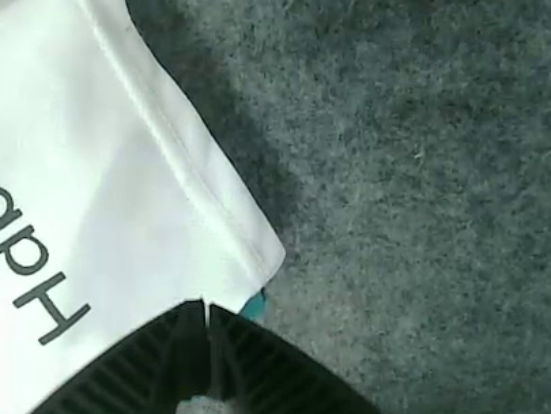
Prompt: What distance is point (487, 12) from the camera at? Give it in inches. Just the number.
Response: 8.8

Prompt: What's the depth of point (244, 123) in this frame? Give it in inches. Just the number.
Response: 9.1

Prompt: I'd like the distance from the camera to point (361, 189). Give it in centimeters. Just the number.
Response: 23.5

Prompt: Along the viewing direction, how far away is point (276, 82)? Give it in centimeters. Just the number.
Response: 22.8

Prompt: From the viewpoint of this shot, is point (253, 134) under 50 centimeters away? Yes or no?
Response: Yes.

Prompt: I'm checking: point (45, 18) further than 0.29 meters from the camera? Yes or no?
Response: No.

